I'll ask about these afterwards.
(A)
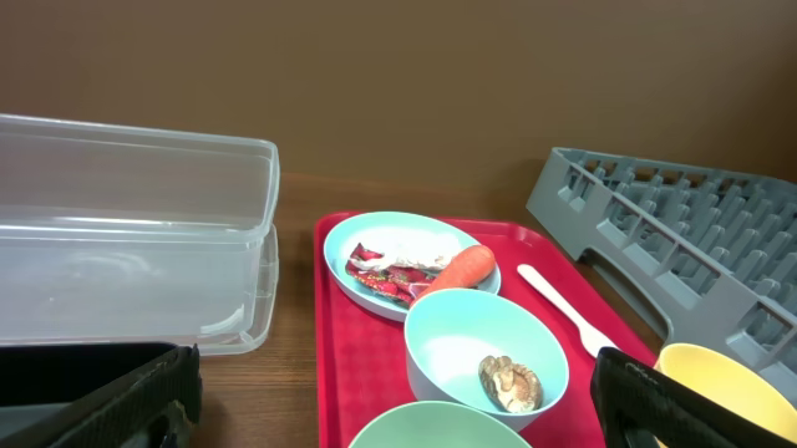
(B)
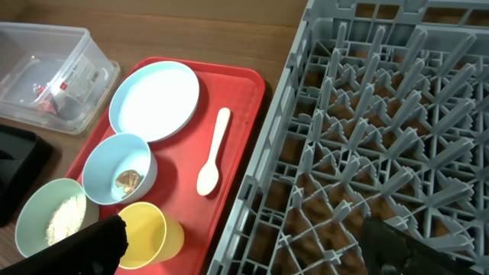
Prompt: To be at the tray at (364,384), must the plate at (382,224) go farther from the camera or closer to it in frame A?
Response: closer

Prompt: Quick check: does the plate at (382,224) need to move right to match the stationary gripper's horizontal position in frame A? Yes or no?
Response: yes

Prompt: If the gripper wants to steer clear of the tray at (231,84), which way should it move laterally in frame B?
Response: right

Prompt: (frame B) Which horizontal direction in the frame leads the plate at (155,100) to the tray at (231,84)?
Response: right

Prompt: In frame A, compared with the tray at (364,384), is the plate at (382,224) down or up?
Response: up

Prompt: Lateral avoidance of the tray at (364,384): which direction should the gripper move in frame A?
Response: right

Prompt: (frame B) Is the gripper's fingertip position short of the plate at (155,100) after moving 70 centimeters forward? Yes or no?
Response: no

